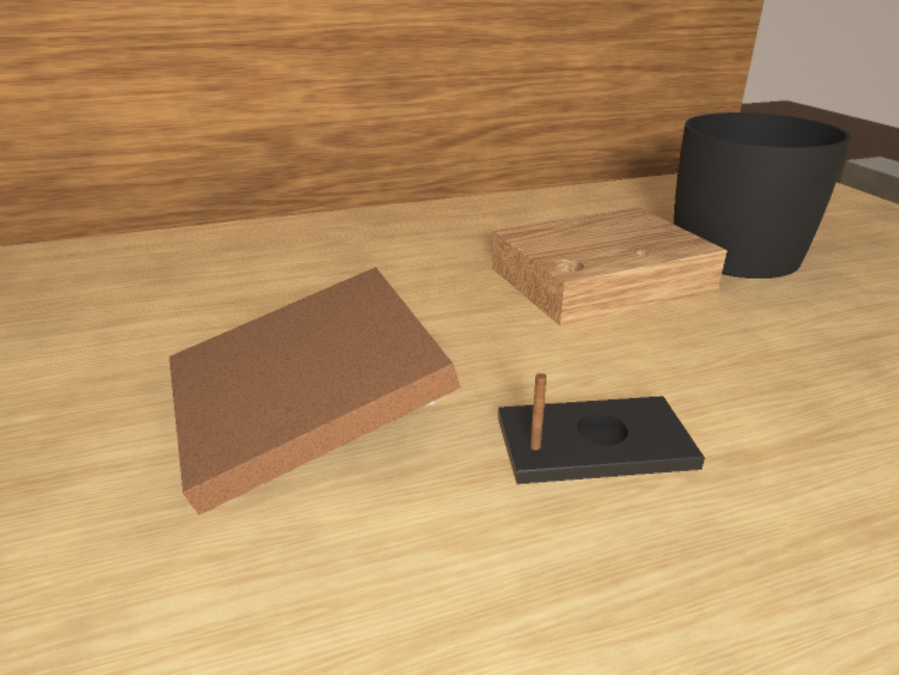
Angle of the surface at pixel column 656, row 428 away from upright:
90 deg
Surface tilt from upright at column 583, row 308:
0 deg
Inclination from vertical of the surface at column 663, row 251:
90 deg
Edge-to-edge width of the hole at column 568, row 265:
2.1 centimetres
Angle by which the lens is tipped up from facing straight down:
60 deg
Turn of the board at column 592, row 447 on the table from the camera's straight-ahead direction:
84 deg
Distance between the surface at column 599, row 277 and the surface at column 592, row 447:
15.5 centimetres
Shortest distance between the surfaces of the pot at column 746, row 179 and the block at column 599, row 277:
1.0 centimetres
